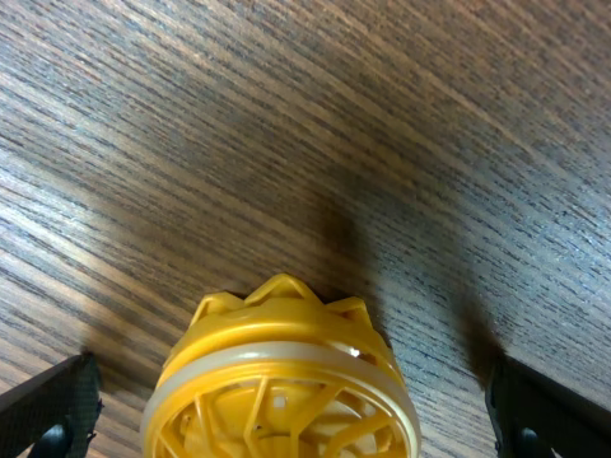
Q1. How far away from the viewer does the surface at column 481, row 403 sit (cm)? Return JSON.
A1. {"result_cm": 10.1}

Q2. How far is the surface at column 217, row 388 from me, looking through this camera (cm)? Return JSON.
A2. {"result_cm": 7.3}

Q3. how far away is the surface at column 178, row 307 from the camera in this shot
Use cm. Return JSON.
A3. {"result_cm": 8.8}

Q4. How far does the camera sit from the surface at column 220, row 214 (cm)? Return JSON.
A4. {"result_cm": 7.8}

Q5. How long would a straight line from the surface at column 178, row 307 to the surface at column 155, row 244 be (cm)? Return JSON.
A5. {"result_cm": 1.5}

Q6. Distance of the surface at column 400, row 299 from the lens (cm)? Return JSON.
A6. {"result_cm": 8.7}

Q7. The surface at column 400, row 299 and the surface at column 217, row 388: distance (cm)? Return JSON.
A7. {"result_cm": 4.1}

